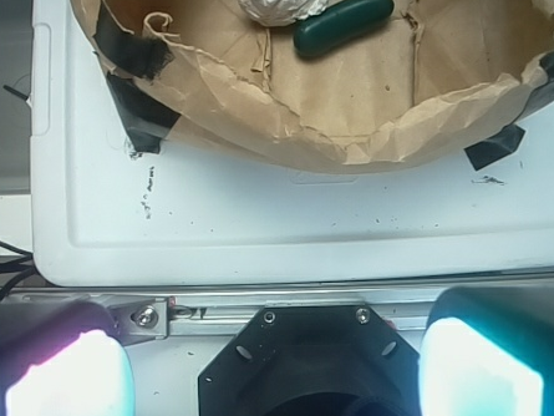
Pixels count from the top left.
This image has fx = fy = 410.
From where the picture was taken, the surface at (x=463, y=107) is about 16 centimetres away.
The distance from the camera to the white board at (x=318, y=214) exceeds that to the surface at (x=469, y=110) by 11 centimetres.
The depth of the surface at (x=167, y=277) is 27 centimetres.
